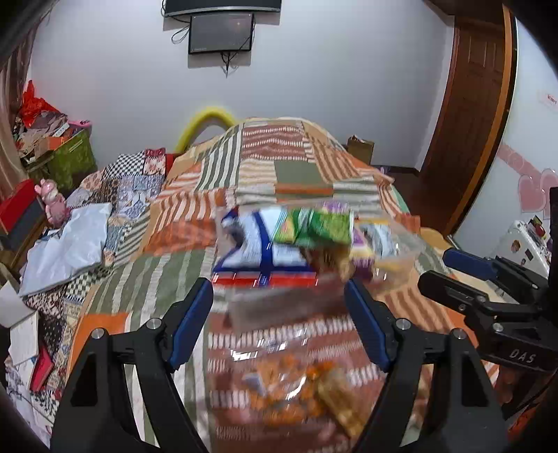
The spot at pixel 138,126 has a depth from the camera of 1165 mm.
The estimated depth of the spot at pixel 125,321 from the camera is 193 mm.
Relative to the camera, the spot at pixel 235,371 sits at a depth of 178 mm.
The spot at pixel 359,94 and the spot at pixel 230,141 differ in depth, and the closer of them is the spot at pixel 230,141.
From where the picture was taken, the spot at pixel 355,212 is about 425 mm away.
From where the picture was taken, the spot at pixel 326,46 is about 1096 mm away.
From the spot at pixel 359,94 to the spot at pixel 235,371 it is 1841 mm.
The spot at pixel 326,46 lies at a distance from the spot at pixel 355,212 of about 1422 mm.
